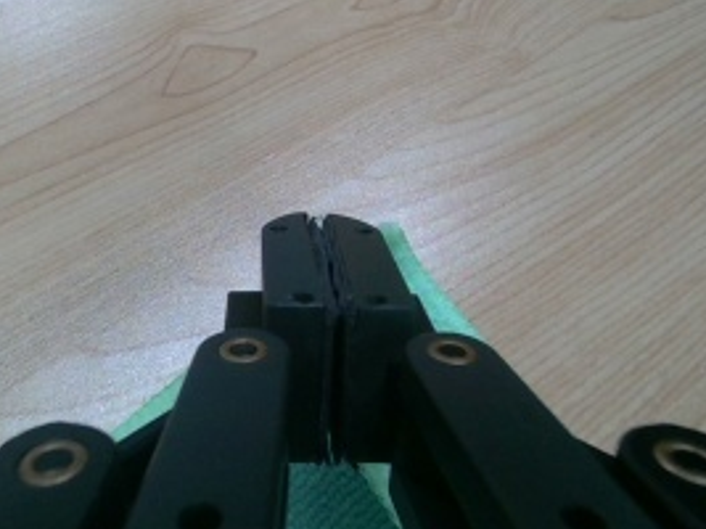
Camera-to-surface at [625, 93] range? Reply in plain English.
I'd estimate 20 cm.
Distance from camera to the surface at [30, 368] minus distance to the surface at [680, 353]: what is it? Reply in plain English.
I'd say -4 cm.
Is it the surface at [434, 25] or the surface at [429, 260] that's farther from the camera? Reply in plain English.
Farther: the surface at [434, 25]
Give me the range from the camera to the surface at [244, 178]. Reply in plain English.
It's roughly 15 cm from the lens.
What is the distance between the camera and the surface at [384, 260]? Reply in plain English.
10 cm or so.
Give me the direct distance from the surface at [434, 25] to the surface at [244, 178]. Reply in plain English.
Approximately 9 cm.
